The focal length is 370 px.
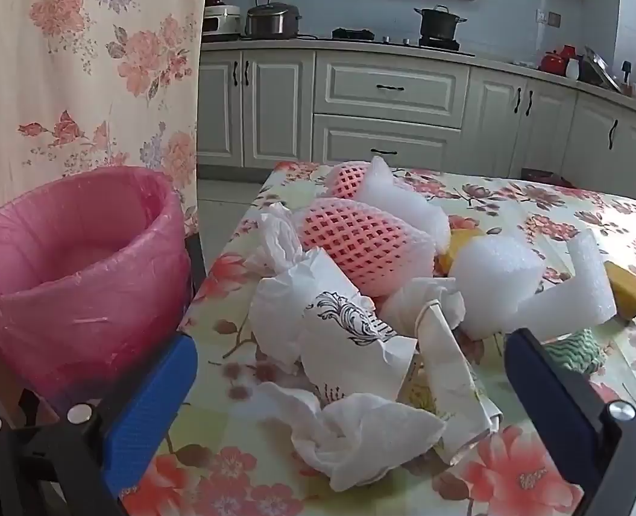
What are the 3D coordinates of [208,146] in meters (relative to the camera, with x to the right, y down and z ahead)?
(-0.621, -0.613, 1.950)

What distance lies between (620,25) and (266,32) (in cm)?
189.4

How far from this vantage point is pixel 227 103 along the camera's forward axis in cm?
179.0

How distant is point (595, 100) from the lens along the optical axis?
1.21 meters

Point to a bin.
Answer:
[70,274]

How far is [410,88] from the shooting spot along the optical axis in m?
1.58

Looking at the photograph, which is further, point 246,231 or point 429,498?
point 246,231

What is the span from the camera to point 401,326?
0.862 ft

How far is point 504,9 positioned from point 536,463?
2.36 meters

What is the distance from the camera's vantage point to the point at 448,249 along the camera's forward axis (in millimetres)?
332

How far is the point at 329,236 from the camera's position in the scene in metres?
0.29

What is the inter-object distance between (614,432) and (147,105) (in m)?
0.68

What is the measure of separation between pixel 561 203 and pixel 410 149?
1316 millimetres

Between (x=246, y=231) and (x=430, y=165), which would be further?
(x=430, y=165)

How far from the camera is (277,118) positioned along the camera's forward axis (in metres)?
1.79

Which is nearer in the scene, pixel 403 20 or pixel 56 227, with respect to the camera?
pixel 56 227

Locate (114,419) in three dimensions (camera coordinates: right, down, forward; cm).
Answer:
(-4.6, 3.7, 6.9)

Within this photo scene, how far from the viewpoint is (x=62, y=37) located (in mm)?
314
